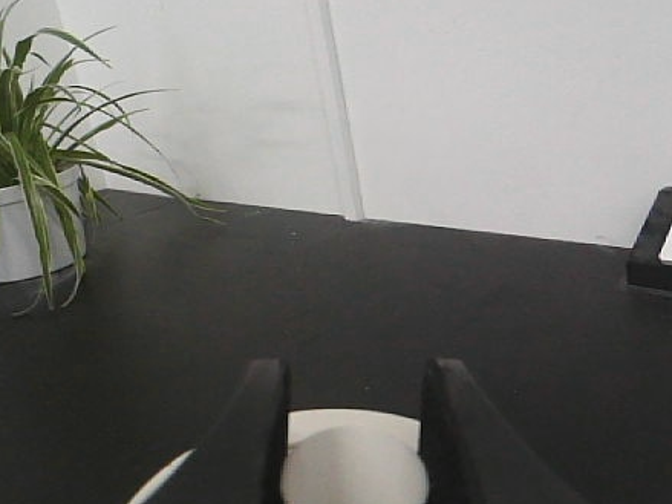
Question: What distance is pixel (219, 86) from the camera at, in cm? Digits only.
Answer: 119.1

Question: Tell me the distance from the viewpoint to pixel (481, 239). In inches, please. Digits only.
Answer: 34.5

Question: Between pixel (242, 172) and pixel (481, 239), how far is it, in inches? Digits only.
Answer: 19.4

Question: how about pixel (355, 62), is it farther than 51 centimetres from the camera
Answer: Yes

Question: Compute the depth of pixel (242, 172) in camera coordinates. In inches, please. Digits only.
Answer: 48.5

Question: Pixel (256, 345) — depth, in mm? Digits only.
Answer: 707

